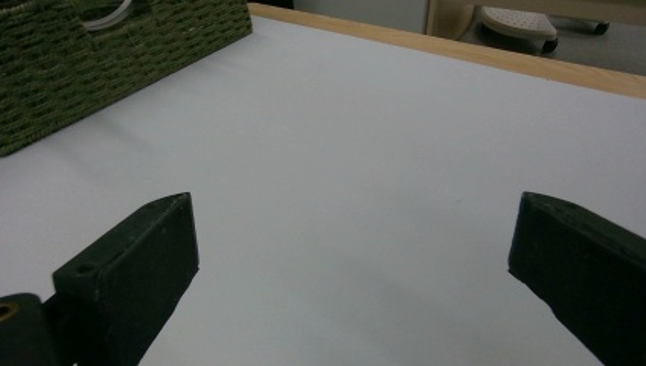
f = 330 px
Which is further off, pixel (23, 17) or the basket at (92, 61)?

basket at (92, 61)

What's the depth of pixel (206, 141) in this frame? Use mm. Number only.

342

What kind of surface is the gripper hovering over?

A white tabletop with a wooden edge.

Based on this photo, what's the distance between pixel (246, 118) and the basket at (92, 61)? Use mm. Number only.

194

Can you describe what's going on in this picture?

Two dark gripper fingers reach in from the lower left and right, held open with nothing between them. Behind them, part of a green woven basket sits at the upper left of a mostly bare white surface with a wooden edge. Past the edge, part of what looks like a wheeled chair base can be seen on the floor.

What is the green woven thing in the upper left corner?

A woven basket.

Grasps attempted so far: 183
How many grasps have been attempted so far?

So far, 183 grasps have been attempted.

